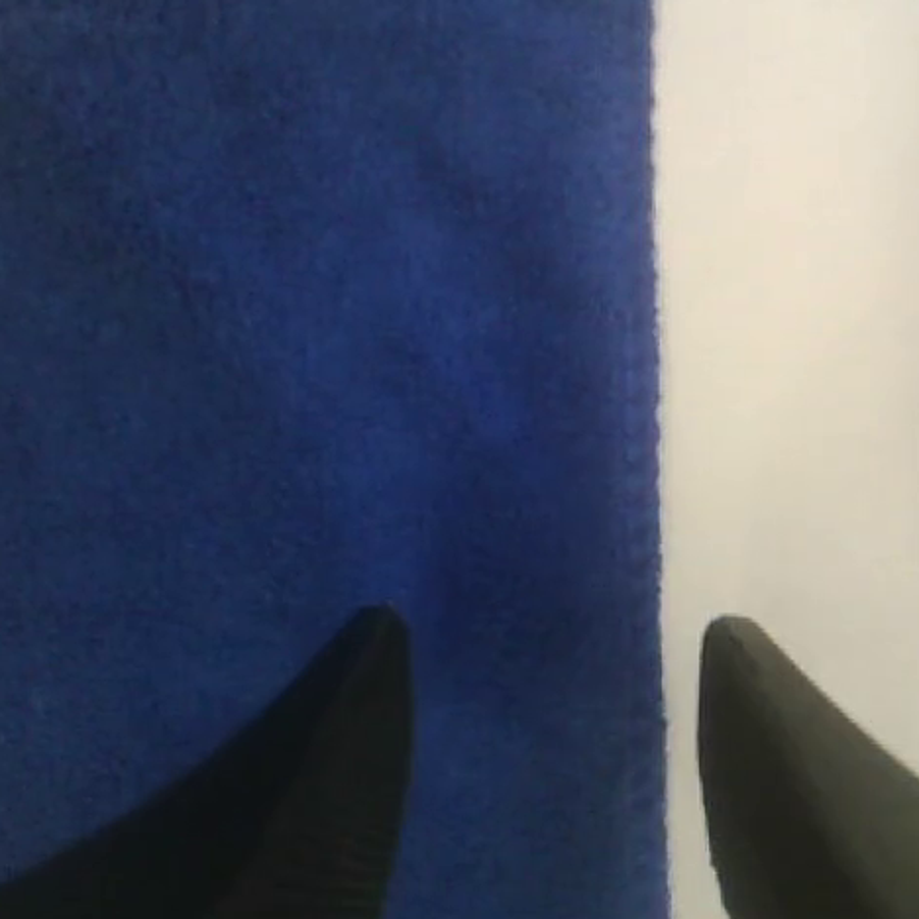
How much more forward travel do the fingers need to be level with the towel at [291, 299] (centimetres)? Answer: ~1.9 centimeters.
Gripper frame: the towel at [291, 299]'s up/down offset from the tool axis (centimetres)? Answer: Up by 4.5 centimeters.
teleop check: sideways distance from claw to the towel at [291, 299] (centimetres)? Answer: Left by 3.2 centimeters.
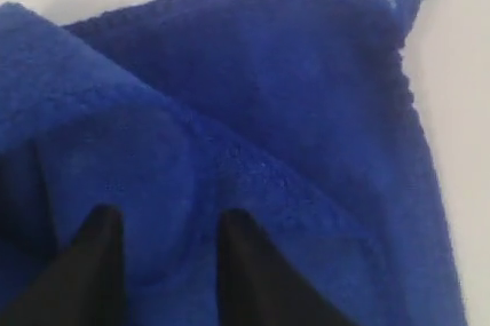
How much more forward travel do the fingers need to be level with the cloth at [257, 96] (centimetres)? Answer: ~4.3 centimeters.
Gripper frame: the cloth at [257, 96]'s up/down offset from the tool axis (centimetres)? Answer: Up by 1.9 centimeters.
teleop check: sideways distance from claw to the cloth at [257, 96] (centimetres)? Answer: Right by 2.5 centimeters.
